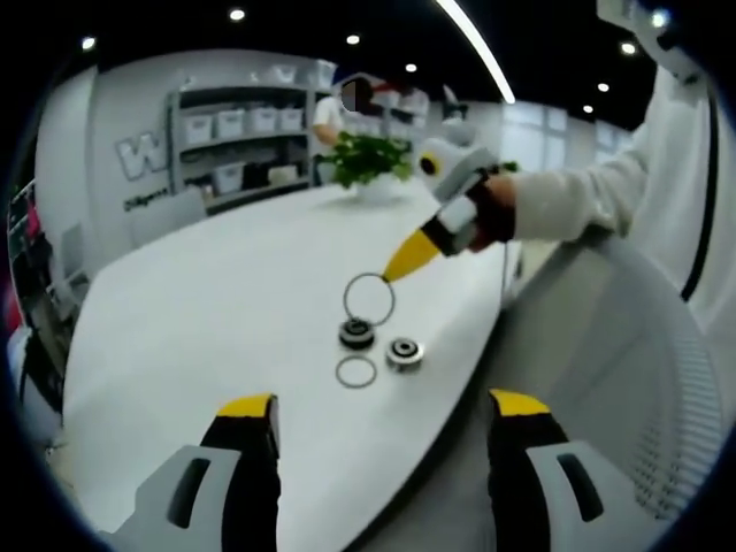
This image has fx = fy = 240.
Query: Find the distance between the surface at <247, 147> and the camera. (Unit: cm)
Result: I'd estimate 216.3 centimeters.
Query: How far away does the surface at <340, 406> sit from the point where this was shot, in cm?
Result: 21.3 centimeters from the camera.
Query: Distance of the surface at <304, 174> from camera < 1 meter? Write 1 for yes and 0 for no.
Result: 0
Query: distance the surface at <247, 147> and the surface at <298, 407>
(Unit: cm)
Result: 289.4 centimeters or so.
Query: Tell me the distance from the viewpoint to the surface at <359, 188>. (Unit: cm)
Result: It's roughly 94.5 centimeters from the lens.
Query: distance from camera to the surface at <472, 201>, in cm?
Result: It's roughly 19.7 centimeters from the lens.
